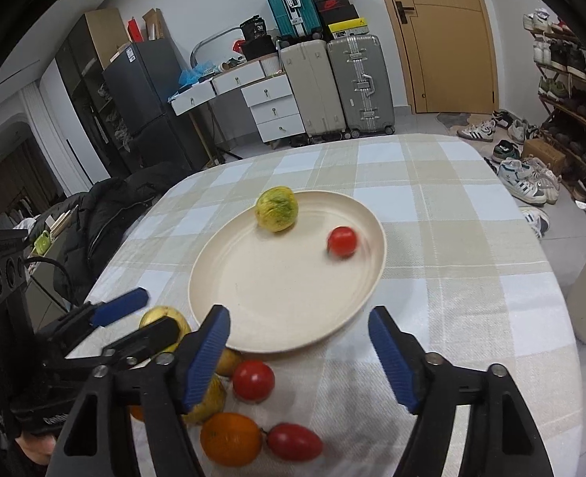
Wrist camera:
In this picture, how far from the camera is the point at column 320, row 107? No need to be exact. Tell me briefly. Maybe 1.50 meters.
In this picture, how far from the camera is the small red tomato at column 342, row 241? No need to be exact. Tell me briefly. Maybe 0.21 meters.
In this picture, how far from the camera is the oblong tomato at column 294, row 441? No need to be exact. Tell me briefly. Maybe 0.10 meters.
In this picture, how far from the camera is the round tomato at column 252, row 380? No need to be exact. Tell me briefly. Maybe 0.14 meters.
In this picture, how far from the camera is the cream plate at column 280, row 288? No need to be exact. Tell me briefly. Maybe 0.22 meters.
In this picture, how far from the camera is the yellow-green fruit at column 277, row 209? No need to be exact. Tell me briefly. Maybe 0.26 meters.
Can you see whether the point at column 223, row 130 or the point at column 357, row 122 is farther from the camera? Answer in a sentence. The point at column 223, row 130 is further.
Depth of the point at column 416, row 96 from the viewer? No need to be exact. Tell me briefly. Estimated at 1.64 meters.
